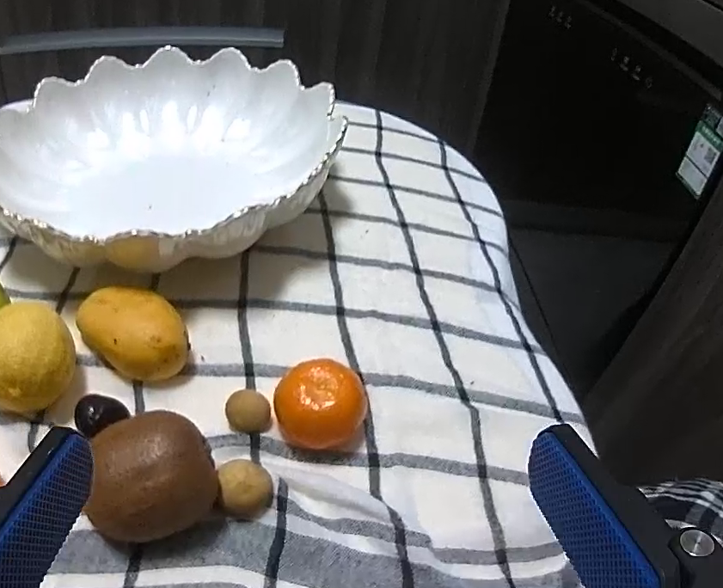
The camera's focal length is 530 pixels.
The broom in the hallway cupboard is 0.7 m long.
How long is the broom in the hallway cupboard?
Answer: 0.7 m long
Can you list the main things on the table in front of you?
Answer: A bowl, various fruits and a checked cloth
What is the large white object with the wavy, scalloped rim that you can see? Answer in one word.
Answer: Bowl
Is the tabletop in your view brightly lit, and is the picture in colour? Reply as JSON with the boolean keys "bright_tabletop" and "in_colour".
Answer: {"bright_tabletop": true, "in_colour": true}
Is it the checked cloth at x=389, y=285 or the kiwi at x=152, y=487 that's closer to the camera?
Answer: kiwi
